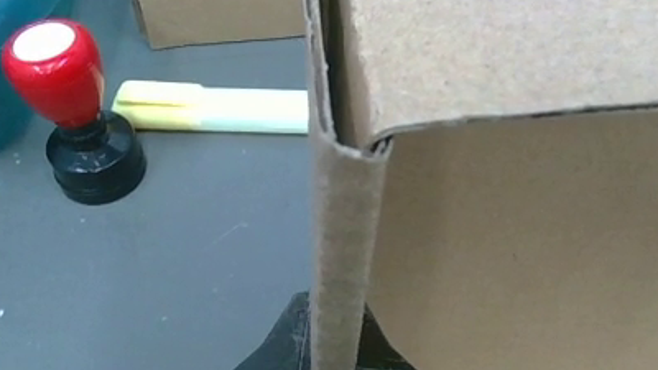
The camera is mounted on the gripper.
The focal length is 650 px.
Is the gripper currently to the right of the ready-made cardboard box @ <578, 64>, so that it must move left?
No.
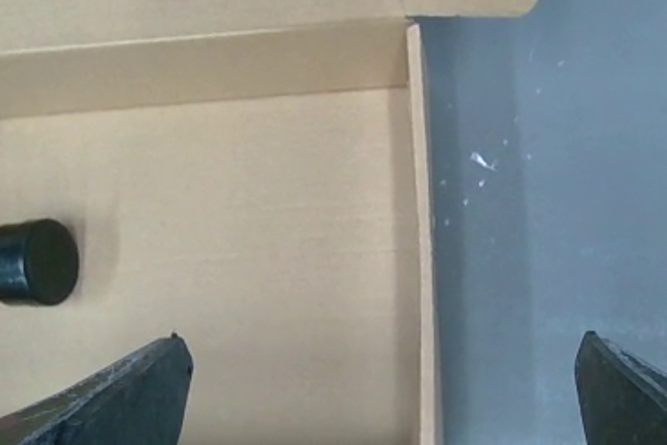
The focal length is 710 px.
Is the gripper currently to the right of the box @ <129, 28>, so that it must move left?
Yes.
